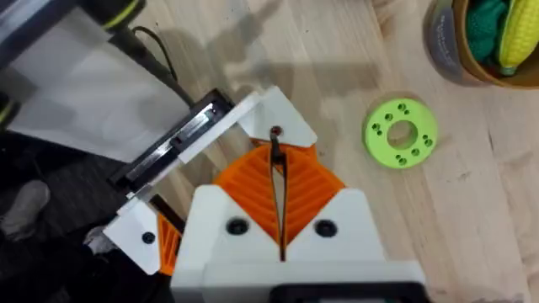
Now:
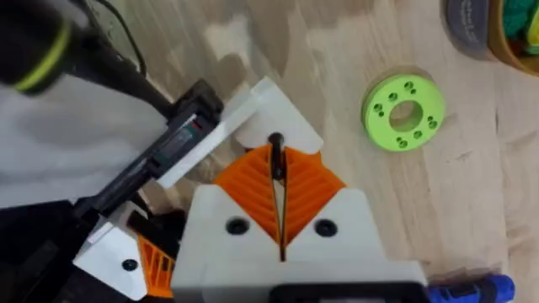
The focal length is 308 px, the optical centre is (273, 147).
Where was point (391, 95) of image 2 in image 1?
[387, 116]
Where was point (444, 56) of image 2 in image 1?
[432, 83]
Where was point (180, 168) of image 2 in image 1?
[197, 146]
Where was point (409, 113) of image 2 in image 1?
[406, 134]
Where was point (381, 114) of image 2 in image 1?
[379, 133]
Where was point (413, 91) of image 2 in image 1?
[406, 112]
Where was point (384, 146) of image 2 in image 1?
[384, 162]
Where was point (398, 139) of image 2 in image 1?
[397, 156]
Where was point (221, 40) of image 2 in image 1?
[238, 72]
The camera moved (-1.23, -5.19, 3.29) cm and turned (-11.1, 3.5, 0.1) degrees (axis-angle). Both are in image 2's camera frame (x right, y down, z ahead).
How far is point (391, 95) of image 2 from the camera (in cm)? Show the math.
In image 1: (387, 116)
Lens distortion: small
Corrected for the turn = (387, 116) rotated by (11.1, -3.5, -0.1) degrees = (370, 55)
Shift in y = 55 − 95 = -40 px
Pixels from centre = 55 − 147 = -92 px
Depth = (focal length × move down − pixels from centre × move ahead) ÷ shift = (308 × (-5.19) − (-92) × 3.29) ÷ (-40) = (-1598.52 − (-302.68)) ÷ (-40) = -1295.84 ÷ (-40) = 32.4 cm
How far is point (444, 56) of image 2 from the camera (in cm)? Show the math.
In image 1: (432, 83)
Lens distortion: small
Corrected for the turn = (432, 83) rotated by (11.1, -3.5, -0.1) degrees = (417, 20)
Shift in y = 20 − 56 = -36 px
Pixels from centre = 20 − 147 = -127 px
Depth = (focal length × move down − pixels from centre × move ahead) ÷ shift = (308 × (-5.19) − (-127) × 3.29) ÷ (-36) = (-1598.52 − (-417.83)) ÷ (-36) = -1180.69 ÷ (-36) = 32.8 cm
